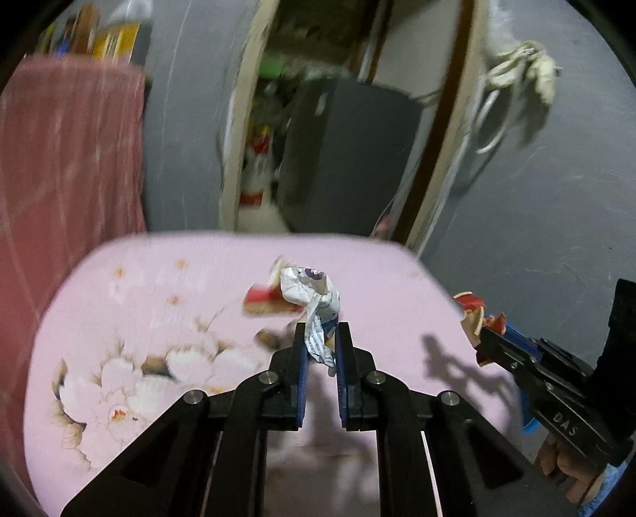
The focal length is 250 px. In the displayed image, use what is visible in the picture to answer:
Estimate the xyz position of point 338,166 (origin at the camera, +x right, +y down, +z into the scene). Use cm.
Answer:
(8.3, -44.7, 100.4)

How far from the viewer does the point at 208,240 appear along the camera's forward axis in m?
0.269

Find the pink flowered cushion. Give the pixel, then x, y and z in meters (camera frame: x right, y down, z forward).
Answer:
(139, 317), at (-0.148, 0.040, 0.157)

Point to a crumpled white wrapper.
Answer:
[313,302]

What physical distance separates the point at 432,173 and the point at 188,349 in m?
0.934

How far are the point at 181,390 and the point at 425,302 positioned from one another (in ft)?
0.825

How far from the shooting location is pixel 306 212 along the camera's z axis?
1104 mm

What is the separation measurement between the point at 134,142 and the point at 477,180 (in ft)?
3.470

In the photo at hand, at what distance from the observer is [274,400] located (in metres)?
0.071

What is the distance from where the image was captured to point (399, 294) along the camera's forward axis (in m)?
0.261

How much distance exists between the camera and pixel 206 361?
15.2cm

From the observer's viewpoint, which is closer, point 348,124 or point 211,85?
point 211,85

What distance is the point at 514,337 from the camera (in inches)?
5.11

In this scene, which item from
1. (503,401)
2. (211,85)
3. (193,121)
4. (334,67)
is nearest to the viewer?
(503,401)

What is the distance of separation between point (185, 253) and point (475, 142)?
0.958 m

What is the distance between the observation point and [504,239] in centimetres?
66.5

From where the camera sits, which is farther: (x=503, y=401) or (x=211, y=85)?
(x=211, y=85)

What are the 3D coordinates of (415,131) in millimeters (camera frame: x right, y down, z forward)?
(485, -689, 1023)

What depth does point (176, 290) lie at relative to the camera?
0.639 feet
